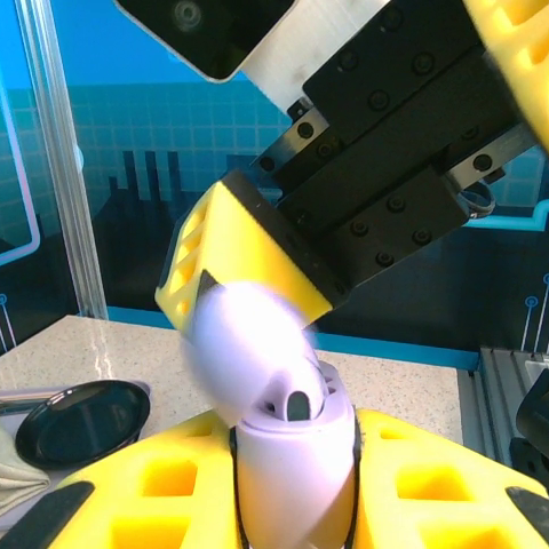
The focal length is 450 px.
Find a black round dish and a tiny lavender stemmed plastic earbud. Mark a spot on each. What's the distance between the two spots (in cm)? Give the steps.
Black round dish: at (80, 418), depth ≈ 54.5 cm
Tiny lavender stemmed plastic earbud: at (300, 403), depth ≈ 6.8 cm
Difference across the image ≈ 30.6 cm
Depth difference = 54.5 - 6.8 = 47.7 cm
Total distance = sqrt(difference across the image^2 + depth difference^2) = sqrt(30.6^2 + 47.7^2) = 56.7 cm
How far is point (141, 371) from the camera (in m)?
0.667
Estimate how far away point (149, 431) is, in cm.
54.2
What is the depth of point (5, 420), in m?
0.558
